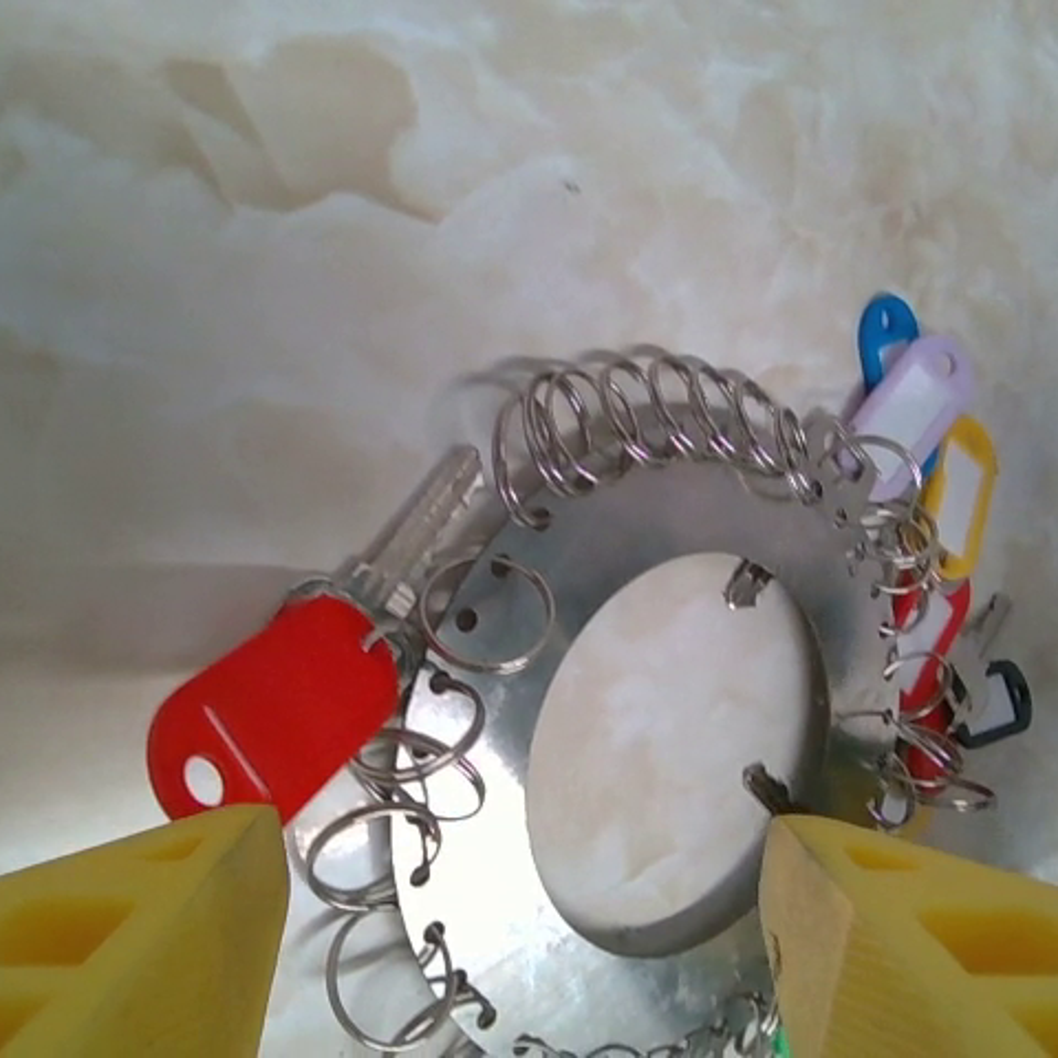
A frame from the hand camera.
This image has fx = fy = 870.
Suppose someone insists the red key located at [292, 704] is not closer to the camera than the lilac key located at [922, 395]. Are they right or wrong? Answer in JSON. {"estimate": "wrong"}
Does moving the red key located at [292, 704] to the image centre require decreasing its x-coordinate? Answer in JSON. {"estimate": "no"}
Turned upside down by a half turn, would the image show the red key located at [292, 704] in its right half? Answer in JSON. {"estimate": "yes"}
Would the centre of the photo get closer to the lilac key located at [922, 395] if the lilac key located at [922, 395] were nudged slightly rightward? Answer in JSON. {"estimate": "no"}
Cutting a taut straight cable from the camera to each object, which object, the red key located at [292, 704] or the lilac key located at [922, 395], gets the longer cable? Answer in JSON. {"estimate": "the lilac key"}
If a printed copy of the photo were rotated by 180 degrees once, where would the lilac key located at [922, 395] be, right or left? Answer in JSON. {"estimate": "left"}
